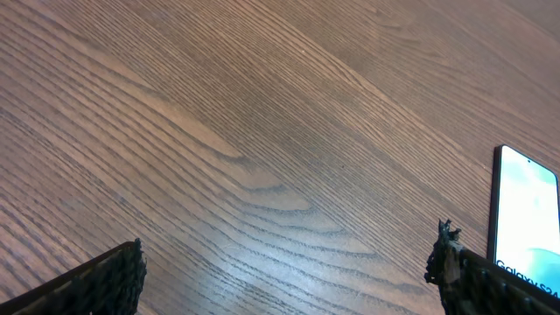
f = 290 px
Please find the distance between the phone at x=523, y=231 and the gripper's fingertips. Answer in cm.
Answer: 30.3
